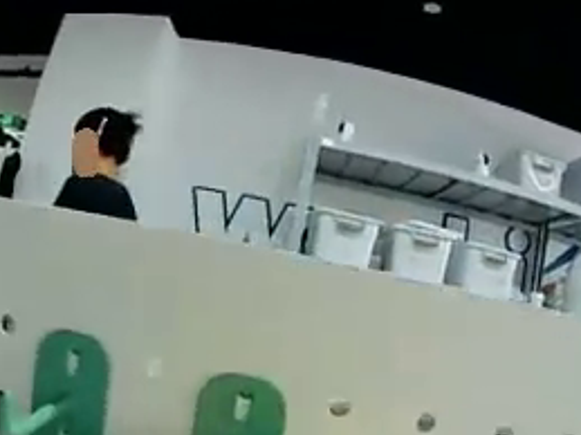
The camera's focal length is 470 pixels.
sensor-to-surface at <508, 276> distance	2.2 meters
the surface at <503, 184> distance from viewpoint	2.3 meters
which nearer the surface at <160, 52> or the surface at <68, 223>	the surface at <68, 223>
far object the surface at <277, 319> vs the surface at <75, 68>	the surface at <75, 68>
